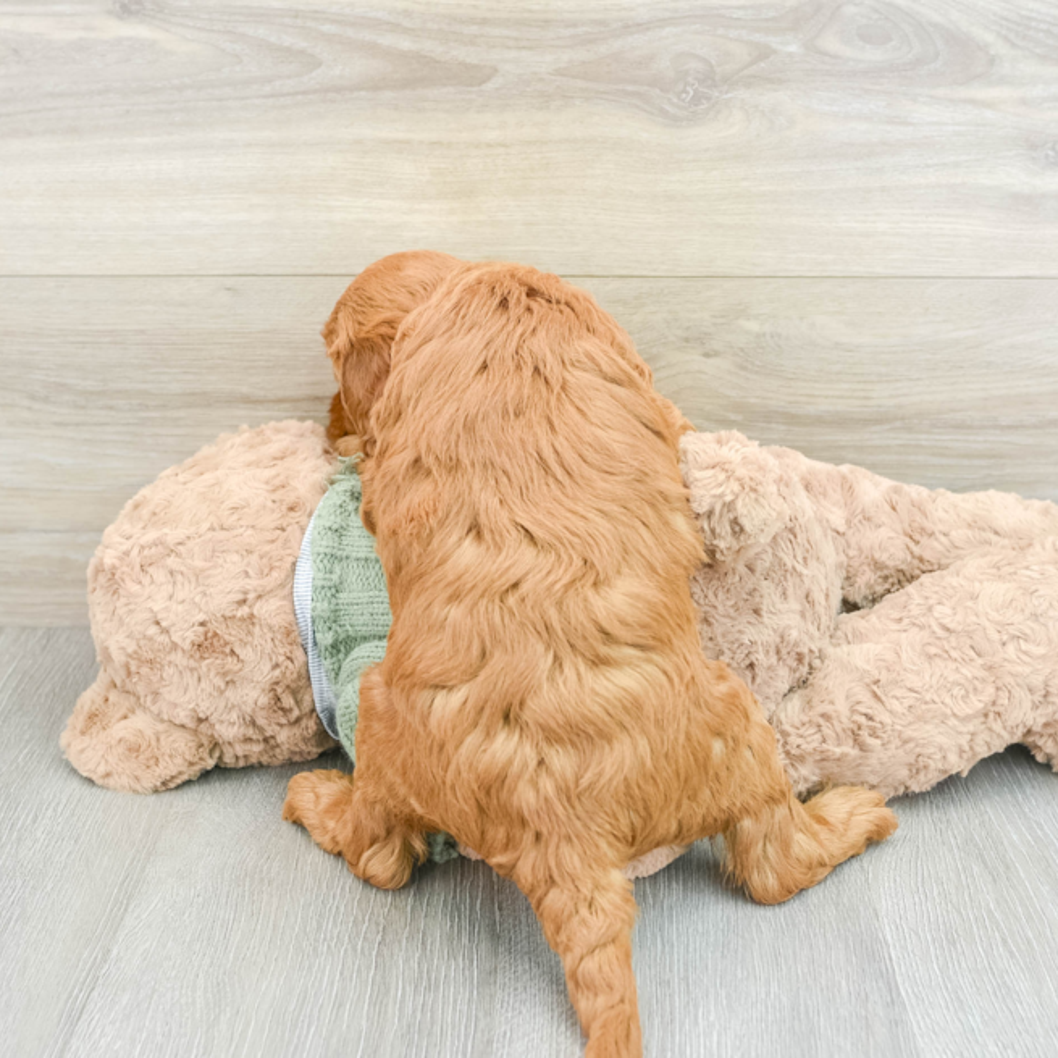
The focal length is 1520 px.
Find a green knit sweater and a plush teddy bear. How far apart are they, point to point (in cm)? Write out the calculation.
Green knit sweater: pixel (351, 609), depth ~ 57.5 cm
Plush teddy bear: pixel (772, 600), depth ~ 56.7 cm
Offset in the image plane ~ 15.8 cm
Depth offset = 57.5 - 56.7 = 0.8 cm
Distance = sqrt(offset in the image plane**2 + depth offset**2) = sqrt(15.8**2 + 0.8**2) = 15.8 cm
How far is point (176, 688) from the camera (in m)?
0.603
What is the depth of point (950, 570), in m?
0.624
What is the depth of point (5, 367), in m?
0.676
